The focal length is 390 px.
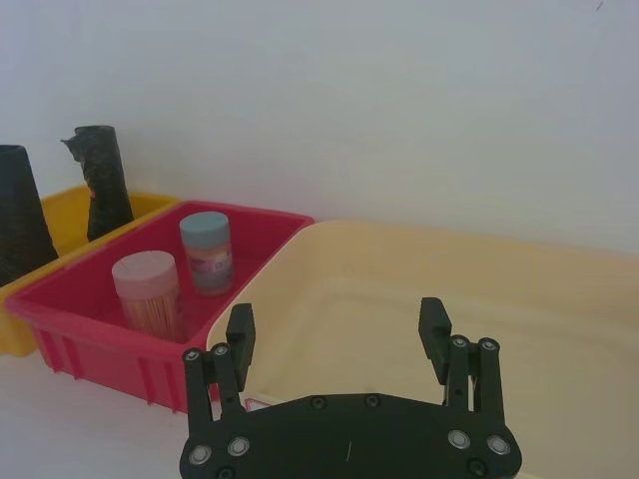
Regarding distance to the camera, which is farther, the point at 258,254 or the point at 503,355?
the point at 258,254

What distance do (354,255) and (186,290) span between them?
18.7 cm

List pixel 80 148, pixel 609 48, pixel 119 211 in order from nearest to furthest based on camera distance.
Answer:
pixel 609 48, pixel 80 148, pixel 119 211

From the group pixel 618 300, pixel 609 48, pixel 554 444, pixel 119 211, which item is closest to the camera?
pixel 554 444

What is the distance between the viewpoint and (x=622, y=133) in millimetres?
327

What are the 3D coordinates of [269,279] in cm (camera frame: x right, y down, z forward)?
(-4.5, 3.5, 33.6)

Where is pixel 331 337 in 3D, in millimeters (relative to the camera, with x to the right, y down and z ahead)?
(10, 93, 369)

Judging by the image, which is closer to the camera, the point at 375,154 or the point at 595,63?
the point at 595,63

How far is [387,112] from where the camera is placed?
37.7 centimetres

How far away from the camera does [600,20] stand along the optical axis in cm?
29.6

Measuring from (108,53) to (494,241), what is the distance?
486 millimetres

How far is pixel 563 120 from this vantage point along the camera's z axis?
1.096 feet

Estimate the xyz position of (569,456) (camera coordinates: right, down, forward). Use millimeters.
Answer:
(171, 150, 268)

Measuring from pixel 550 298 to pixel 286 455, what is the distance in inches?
14.44

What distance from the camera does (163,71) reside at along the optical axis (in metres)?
0.449

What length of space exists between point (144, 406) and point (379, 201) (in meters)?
0.292

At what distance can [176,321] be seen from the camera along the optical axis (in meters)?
0.342

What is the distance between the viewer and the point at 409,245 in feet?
1.342

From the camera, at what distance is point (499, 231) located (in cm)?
39.4

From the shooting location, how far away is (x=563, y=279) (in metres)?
0.373

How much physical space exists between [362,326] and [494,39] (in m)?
0.279

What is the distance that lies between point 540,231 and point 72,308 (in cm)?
44.3
